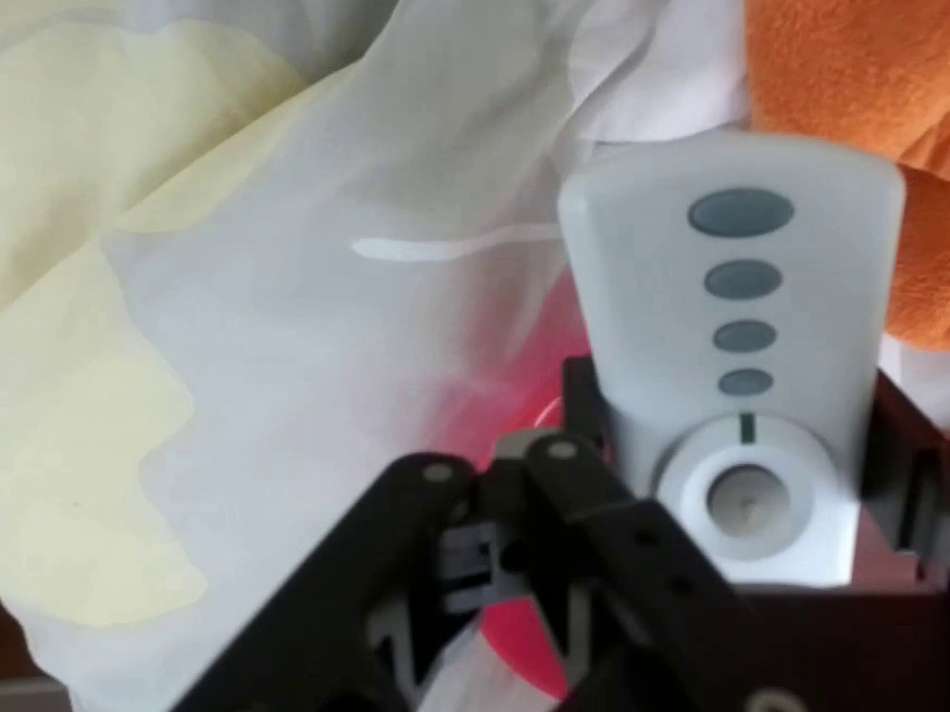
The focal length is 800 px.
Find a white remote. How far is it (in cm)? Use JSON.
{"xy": [732, 226], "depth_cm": 12.4}
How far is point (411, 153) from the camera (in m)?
0.223
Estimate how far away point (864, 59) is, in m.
0.185
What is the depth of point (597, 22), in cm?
22.6
